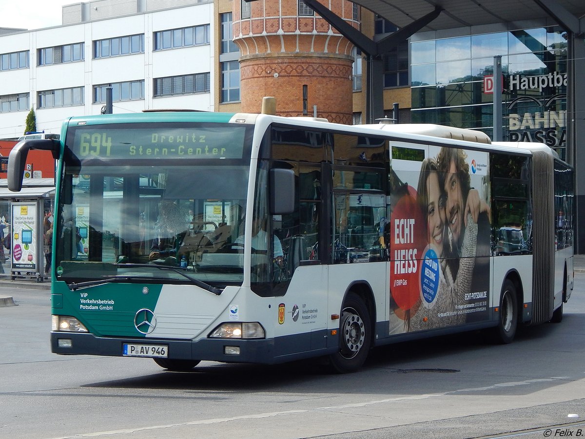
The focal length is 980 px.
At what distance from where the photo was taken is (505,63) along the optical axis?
43.1 m

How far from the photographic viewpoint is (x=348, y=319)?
35.1ft

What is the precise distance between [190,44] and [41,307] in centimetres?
4464

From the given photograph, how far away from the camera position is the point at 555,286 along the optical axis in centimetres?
1617

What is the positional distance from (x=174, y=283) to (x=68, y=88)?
63.2m

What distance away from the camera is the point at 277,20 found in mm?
48281

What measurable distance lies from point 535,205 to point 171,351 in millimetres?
8228

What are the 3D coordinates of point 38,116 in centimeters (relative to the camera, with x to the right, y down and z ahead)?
(-1867, -759, 7175)

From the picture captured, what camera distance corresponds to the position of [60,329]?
389 inches

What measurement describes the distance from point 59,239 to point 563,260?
10.4m

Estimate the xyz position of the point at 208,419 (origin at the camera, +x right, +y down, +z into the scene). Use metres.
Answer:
(-0.66, 1.58, 7.71)

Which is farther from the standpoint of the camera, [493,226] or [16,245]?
[16,245]

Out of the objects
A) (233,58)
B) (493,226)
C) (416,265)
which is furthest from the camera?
(233,58)

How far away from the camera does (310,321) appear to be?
9984 millimetres

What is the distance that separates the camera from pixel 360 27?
54219mm

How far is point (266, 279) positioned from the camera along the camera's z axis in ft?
30.6

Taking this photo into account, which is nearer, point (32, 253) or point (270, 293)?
point (270, 293)

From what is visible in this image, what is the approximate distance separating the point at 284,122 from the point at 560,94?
34.7 m

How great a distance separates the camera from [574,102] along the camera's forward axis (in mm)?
41312

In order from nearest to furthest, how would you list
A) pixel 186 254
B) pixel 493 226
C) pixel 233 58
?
pixel 186 254 < pixel 493 226 < pixel 233 58

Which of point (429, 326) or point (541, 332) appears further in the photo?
point (541, 332)

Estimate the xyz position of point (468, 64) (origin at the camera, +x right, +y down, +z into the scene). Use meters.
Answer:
(7.99, -7.03, 44.31)

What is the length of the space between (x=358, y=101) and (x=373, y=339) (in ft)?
147
